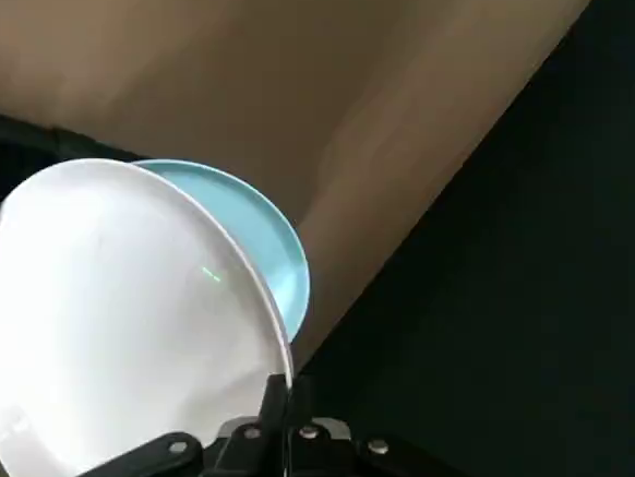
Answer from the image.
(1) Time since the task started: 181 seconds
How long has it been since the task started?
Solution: It has been 181 seconds since the task started.
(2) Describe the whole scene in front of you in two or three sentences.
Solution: A large white plate is at my gripper's fingers, with a light blue plate partly hidden behind it. Behind them is a plain brown surface, and the area to the right is very dark.
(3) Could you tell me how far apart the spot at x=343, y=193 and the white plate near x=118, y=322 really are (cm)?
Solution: 34.1 cm.
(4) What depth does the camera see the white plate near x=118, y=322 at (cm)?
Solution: 18.8 cm.
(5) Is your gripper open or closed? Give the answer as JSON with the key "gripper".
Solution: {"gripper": "closed"}
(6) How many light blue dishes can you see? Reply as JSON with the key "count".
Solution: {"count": 1}
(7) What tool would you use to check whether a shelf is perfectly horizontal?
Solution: A spirit level
